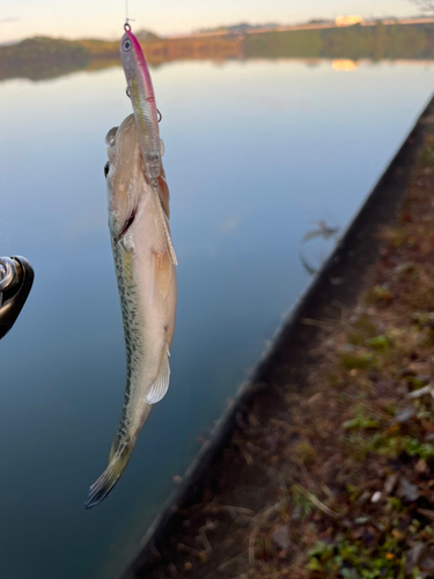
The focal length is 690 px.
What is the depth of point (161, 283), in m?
0.35
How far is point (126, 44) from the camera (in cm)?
29.1
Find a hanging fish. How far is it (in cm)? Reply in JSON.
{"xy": [137, 288], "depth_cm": 35.1}
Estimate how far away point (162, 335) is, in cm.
36.0
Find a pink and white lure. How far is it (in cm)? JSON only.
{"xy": [142, 102], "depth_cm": 29.9}
